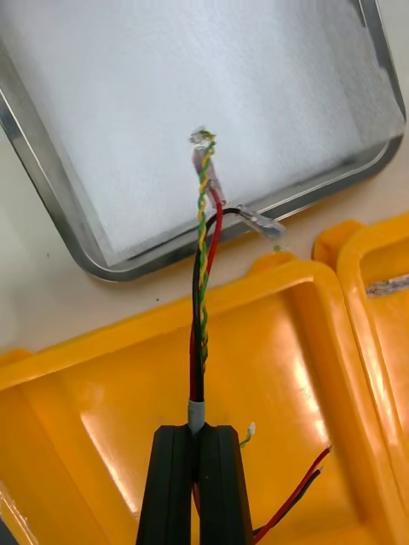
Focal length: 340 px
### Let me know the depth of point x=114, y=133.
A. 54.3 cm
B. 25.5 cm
B.

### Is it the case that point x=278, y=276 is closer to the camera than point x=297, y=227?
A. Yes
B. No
A.

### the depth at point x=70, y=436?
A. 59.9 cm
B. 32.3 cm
B.

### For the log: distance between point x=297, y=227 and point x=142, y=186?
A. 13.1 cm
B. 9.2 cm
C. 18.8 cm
A.

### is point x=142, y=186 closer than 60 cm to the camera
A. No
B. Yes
B.

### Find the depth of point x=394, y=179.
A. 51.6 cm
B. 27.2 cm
B.

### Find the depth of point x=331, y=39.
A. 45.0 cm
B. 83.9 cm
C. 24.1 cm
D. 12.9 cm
C.

